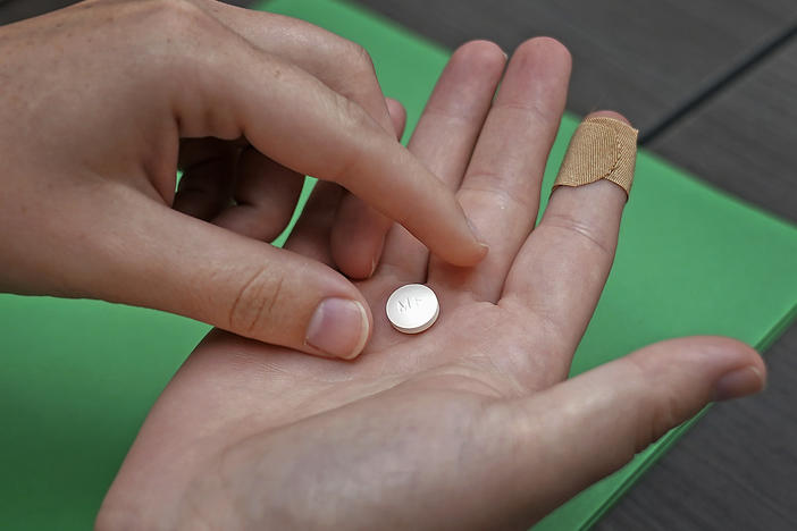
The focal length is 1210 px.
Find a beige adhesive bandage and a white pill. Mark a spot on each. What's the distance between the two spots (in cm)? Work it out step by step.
Beige adhesive bandage: pixel (600, 154), depth ~ 24.3 cm
White pill: pixel (412, 309), depth ~ 22.7 cm
Difference in the image plane ~ 4.8 cm
Depth difference = 24.3 - 22.7 = 1.6 cm
Total distance = sqrt(difference in the image plane**2 + depth difference**2) = sqrt(4.8**2 + 1.6**2) = 5.1 cm
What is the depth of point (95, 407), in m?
0.26
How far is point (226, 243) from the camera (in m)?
0.21
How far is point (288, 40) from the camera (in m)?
0.24
